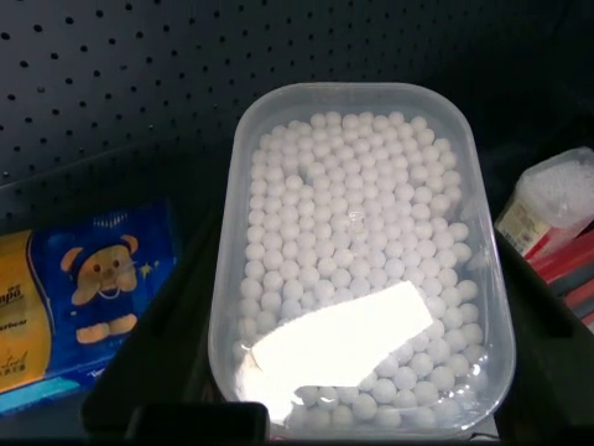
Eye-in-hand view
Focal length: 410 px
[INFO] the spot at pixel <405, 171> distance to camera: 4.5 in.
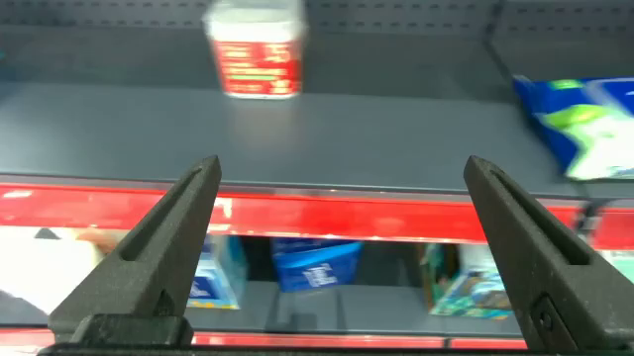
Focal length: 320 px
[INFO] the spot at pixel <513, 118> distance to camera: 14.0 in.
